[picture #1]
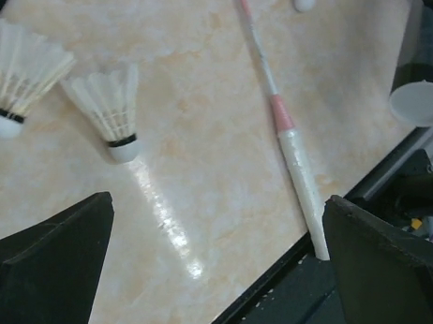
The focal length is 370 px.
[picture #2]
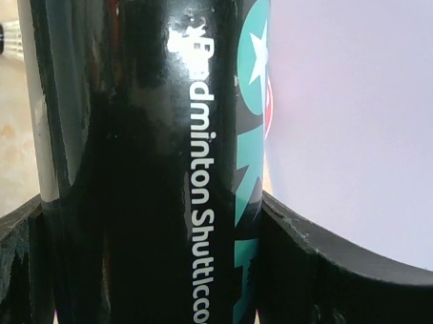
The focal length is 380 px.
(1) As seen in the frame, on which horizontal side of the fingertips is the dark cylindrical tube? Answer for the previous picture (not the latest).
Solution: right
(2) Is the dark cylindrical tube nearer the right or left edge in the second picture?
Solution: left
